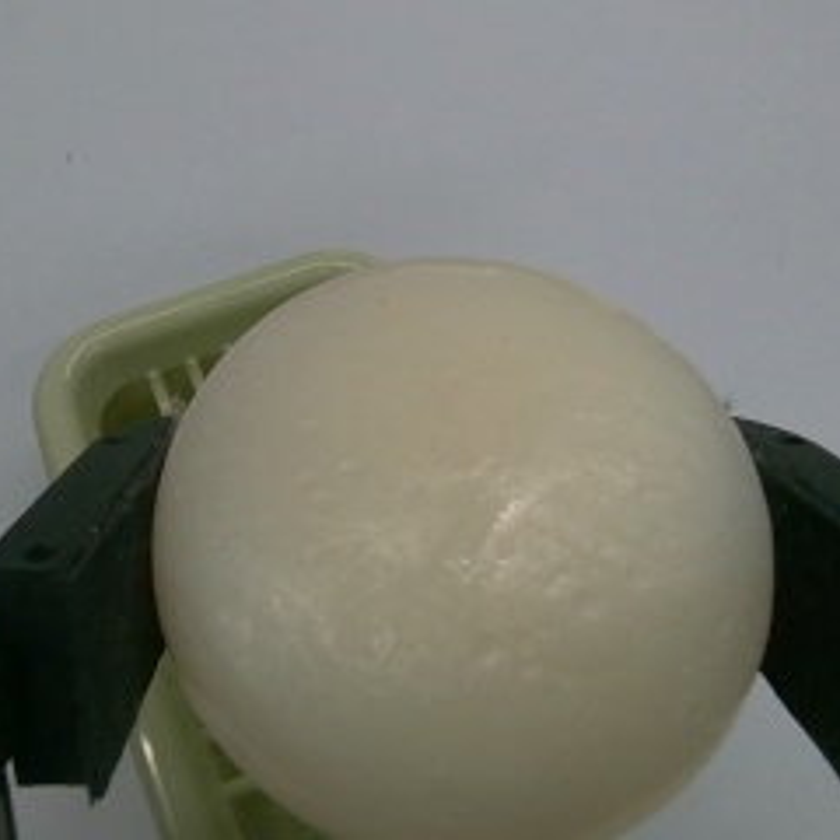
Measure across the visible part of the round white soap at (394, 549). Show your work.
Real size ≈ 6.1 cm
Edges: (155, 549), (768, 549)
Size in the image = 768 - 155 = 613 px
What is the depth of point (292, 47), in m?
0.254
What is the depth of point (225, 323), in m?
0.166
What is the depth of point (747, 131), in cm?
24.6
